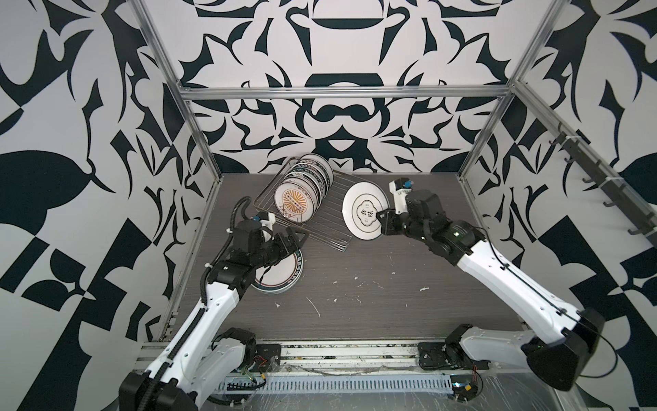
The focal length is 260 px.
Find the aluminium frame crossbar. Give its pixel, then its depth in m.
(184, 91), 0.931 m
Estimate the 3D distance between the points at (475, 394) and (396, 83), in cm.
100.2
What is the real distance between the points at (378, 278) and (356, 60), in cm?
75.2
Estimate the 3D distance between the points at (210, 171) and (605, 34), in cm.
138.4
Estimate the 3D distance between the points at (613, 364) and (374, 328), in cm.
52.6
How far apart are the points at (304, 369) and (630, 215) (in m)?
0.87
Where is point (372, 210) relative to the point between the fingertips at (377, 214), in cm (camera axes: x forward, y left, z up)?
1.0, 1.2, 1.2
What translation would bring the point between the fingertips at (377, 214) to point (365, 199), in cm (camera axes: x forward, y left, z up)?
2.3, 3.1, 4.3
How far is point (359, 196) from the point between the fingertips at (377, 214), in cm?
8.2
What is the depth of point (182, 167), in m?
1.00
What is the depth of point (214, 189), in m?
1.24
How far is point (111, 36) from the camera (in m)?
0.67
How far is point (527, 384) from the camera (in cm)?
71.6
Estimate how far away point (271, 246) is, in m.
0.68
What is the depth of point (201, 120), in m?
1.05
